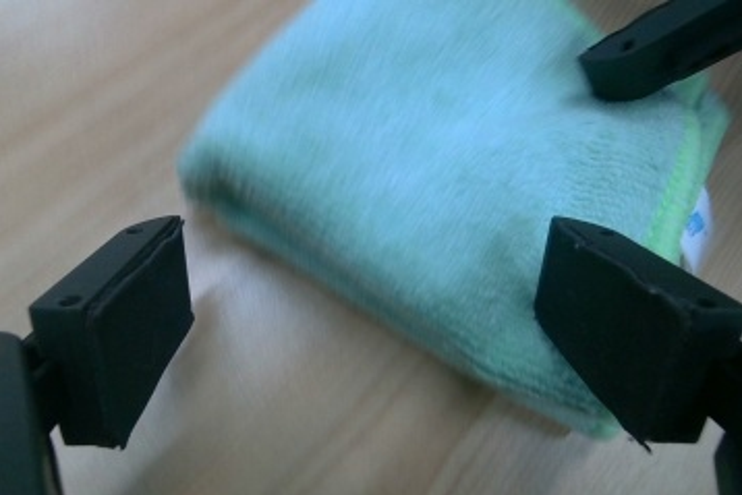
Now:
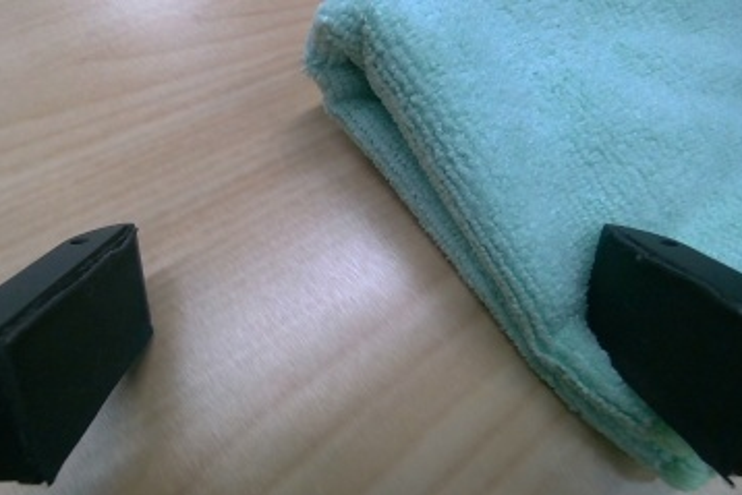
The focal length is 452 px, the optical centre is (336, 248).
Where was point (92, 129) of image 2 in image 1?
out of view
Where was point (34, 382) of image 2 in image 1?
on the gripper
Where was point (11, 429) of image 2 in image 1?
on the gripper
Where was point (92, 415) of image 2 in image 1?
on the gripper
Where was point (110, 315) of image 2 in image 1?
on the gripper
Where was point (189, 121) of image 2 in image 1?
out of view
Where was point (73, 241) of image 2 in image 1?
on the gripper
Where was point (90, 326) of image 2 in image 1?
on the gripper
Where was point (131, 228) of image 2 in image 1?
on the gripper
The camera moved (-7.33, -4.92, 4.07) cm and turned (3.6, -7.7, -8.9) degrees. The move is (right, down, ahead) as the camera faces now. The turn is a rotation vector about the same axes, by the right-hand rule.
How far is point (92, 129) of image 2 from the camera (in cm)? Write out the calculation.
Same point in image 1: out of view, so can't triangulate
Depth by eye ≈ 11.5 cm
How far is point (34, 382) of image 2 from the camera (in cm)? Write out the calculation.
Same point in image 1: it moves with the camera, so can't triangulate
Depth by eye ≈ 5.8 cm
